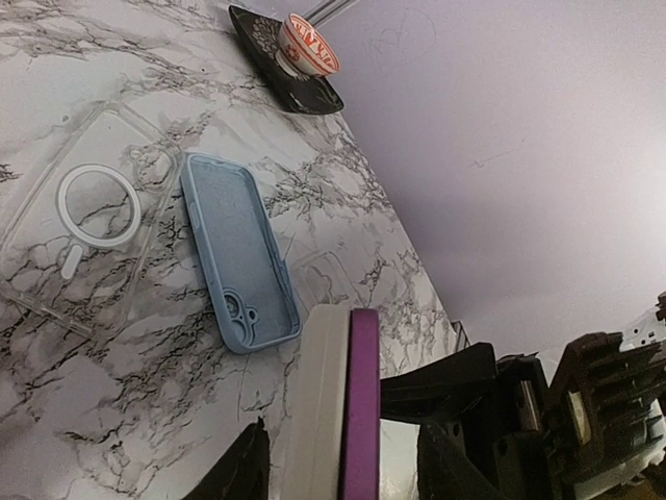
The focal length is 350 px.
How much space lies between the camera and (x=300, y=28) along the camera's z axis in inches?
18.36

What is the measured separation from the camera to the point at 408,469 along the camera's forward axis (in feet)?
1.049

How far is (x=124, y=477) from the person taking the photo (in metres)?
0.123

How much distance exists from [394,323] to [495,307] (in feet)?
1.143

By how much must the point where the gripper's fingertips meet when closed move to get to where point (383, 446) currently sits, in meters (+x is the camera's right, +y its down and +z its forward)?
(0.041, 0.128, 0.209)

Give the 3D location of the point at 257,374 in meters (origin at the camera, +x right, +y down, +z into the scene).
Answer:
(-0.055, 0.079, 0.225)

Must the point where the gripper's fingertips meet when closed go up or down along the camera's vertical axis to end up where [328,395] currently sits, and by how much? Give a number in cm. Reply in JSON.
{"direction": "up", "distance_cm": 2.1}

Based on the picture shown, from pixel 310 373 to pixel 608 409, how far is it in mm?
76

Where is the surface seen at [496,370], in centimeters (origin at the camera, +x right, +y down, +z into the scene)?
(7.2, 5.1, 14.3)

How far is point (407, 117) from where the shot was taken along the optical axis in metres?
0.648

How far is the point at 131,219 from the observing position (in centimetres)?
18.8

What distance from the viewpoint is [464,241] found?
0.664 meters

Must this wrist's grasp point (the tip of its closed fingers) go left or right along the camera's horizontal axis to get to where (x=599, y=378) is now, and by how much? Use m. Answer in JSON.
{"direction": "right", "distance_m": 0.065}

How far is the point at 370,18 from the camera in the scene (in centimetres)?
61.8

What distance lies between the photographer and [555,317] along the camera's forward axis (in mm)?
622

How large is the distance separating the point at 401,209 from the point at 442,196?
89 mm

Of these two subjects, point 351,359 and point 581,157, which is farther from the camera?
point 581,157

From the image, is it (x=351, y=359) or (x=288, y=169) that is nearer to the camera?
(x=351, y=359)

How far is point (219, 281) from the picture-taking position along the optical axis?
8.41 inches

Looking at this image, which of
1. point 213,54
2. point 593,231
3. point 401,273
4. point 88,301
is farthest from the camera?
point 593,231

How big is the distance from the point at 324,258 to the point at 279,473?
0.212 m

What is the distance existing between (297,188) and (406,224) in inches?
14.82

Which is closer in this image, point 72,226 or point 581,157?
point 72,226

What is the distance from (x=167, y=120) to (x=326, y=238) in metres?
0.203

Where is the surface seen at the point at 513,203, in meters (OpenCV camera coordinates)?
(0.332, -0.102, 0.610)

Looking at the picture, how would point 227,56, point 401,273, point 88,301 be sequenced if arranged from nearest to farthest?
point 88,301
point 227,56
point 401,273

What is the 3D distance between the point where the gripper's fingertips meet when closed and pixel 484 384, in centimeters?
8.4
